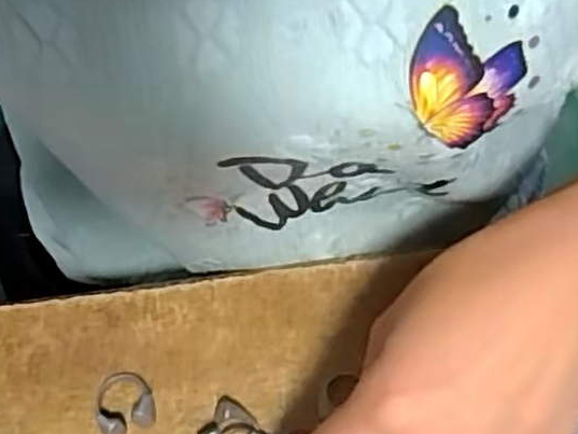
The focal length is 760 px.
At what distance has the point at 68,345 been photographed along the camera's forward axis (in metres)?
0.328

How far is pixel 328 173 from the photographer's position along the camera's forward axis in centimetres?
28.2

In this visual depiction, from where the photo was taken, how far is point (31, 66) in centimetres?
22.3

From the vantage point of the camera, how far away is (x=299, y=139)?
9.67 inches

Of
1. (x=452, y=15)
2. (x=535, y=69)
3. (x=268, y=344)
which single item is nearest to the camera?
(x=452, y=15)

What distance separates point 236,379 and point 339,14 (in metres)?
0.166

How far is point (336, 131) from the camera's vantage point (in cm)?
24.2

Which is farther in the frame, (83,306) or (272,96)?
(83,306)

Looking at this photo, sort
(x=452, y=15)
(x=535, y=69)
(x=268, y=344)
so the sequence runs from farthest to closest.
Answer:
1. (x=268, y=344)
2. (x=535, y=69)
3. (x=452, y=15)

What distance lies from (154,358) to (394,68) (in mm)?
168

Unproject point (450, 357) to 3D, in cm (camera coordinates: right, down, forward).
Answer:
(4.7, 4.1, 23.1)

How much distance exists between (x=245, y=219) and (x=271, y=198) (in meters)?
0.014

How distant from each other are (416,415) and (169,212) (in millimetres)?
120

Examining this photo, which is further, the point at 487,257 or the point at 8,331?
the point at 8,331

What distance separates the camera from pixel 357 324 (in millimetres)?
331

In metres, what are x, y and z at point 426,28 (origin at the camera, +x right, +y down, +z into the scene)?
(0.039, -0.054, 0.218)

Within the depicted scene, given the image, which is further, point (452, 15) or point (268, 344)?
point (268, 344)

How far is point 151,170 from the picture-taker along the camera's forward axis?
0.260 metres

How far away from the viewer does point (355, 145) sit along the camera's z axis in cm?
25.0

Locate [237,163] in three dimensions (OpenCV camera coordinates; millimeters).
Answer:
(-18, -19, 259)

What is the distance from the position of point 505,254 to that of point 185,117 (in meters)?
0.110

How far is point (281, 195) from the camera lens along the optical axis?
301 millimetres

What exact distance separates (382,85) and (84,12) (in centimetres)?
9.0
